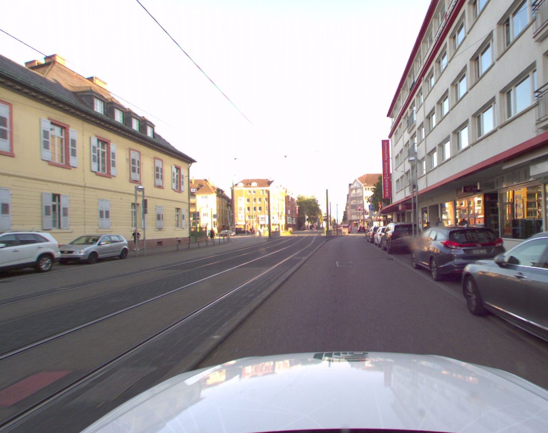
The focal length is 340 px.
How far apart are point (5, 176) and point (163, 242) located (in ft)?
48.5

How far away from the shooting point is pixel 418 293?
7045 millimetres

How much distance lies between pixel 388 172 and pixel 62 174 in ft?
108

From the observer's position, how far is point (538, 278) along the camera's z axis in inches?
132

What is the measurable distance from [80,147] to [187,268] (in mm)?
14920

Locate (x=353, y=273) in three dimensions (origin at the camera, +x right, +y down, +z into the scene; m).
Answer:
(2.67, 1.83, 10.66)

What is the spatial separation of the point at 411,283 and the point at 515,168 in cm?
692

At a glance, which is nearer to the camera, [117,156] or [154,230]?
[117,156]

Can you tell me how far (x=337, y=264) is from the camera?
523 inches

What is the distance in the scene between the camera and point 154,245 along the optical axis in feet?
104

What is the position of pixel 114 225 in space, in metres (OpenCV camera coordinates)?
(-11.01, 0.70, 26.83)

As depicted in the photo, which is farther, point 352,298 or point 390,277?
point 390,277

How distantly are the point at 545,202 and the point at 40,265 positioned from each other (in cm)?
1915

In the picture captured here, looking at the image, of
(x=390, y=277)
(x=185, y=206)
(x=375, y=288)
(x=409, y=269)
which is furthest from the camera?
(x=185, y=206)

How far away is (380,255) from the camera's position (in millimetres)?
16781

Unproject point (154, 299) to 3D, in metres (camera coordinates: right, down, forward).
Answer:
(-2.43, 1.75, 7.74)

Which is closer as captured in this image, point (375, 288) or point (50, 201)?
point (375, 288)

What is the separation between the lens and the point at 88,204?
24.4 meters

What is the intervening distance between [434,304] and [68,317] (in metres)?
6.54

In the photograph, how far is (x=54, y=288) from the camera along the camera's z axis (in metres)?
11.2

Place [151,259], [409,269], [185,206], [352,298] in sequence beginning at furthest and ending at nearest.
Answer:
1. [185,206]
2. [151,259]
3. [409,269]
4. [352,298]

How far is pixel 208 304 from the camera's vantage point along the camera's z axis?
22.4ft

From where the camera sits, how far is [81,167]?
24019 mm
